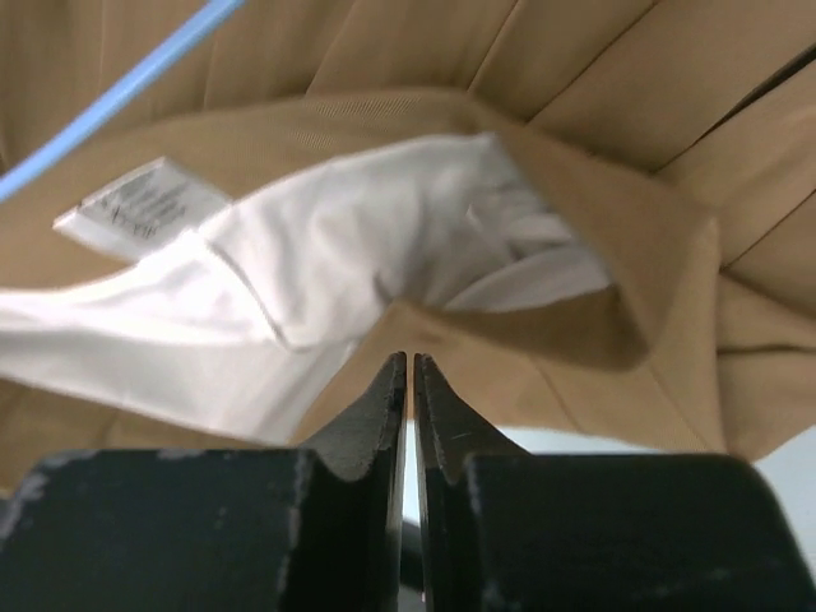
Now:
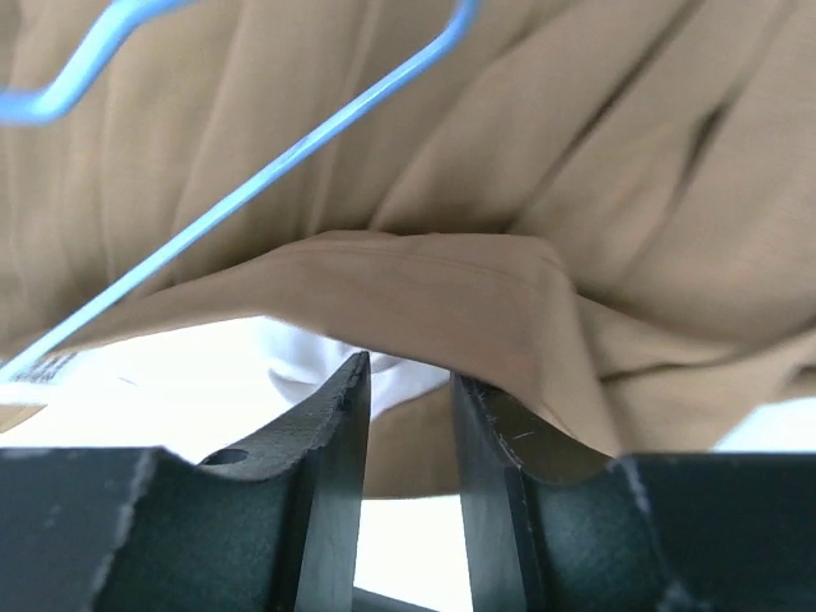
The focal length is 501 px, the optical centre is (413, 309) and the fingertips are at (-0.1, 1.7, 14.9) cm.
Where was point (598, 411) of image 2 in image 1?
[710, 387]
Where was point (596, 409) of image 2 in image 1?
[708, 385]
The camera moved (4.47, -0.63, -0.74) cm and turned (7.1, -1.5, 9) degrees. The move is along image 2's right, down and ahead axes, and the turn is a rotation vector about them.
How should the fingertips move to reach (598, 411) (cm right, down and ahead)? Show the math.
Same point in image 1: (710, 387)
Lens distortion: small
With the camera's turn undone = (710, 387) rotated by (-7.1, 1.5, -9) degrees = (749, 403)
Parallax in x = 749 - 598 = 151 px
Pixels from centre = 749 - 413 = 336 px
Depth = (focal length × move right - pixels from centre × move ahead) / parallax = (501 × 4.47 - 336 × (-0.74)) / 151 = (2239.47 - (-248.64)) / 151 = 2488.11 / 151 = 16.5 cm
Right of the camera = (x - centre x) × depth / focal length = (598 - 413) × 16.5 / 501 = 6.1 cm
Down from the camera = (y - centre y) × depth / focal length = (411 - 309) × 16.5 / 501 = 3.4 cm
Offset = (right, down, depth) - fingertips = (6.1, 3.4, 16.5) - (-0.1, 1.7, 14.9) = (6.2, 1.7, 1.6) cm
Between the fingers? no
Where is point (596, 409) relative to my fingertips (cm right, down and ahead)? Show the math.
Same point in image 1: (708, 385)
Lens distortion: small
With the camera's turn undone = (708, 385) rotated by (-7.1, 1.5, -9) degrees = (746, 401)
Parallax in x = 746 - 596 = 150 px
Pixels from centre = 746 - 413 = 333 px
Depth = (focal length × move right - pixels from centre × move ahead) / parallax = (501 × 4.47 - 333 × (-0.74)) / 150 = (2239.47 - (-246.42)) / 150 = 2485.89 / 150 = 16.6 cm
Right of the camera = (x - centre x) × depth / focal length = (596 - 413) × 16.6 / 501 = 6.1 cm
Down from the camera = (y - centre y) × depth / focal length = (409 - 309) × 16.6 / 501 = 3.3 cm
Offset = (right, down, depth) - fingertips = (6.1, 3.3, 16.6) - (-0.1, 1.7, 14.9) = (6.2, 1.6, 1.7) cm
Between the fingers? no
